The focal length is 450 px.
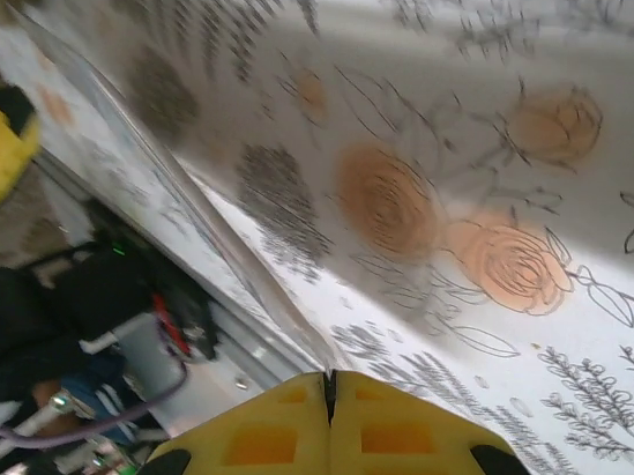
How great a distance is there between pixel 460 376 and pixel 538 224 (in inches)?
2.66

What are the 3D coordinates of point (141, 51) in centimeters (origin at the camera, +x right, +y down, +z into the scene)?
(-8.3, -8.8, 21.0)

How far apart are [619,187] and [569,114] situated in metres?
0.017

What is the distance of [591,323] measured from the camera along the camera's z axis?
0.106 meters

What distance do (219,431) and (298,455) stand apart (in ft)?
0.045

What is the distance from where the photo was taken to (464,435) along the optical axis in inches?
2.59

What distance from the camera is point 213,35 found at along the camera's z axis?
162 mm

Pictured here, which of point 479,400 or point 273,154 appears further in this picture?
point 273,154

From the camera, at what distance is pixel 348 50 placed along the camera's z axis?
12.0 centimetres

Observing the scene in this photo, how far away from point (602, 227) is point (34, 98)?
0.470 meters

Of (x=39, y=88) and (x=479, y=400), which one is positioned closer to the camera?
(x=479, y=400)

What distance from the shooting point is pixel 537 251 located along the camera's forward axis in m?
0.108

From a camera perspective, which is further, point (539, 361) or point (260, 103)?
point (260, 103)

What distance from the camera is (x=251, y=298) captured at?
252 millimetres

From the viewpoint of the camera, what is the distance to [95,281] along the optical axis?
333 mm

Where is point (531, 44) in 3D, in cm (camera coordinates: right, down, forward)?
(4.2, -3.8, 8.6)

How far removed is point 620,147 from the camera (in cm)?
8.4
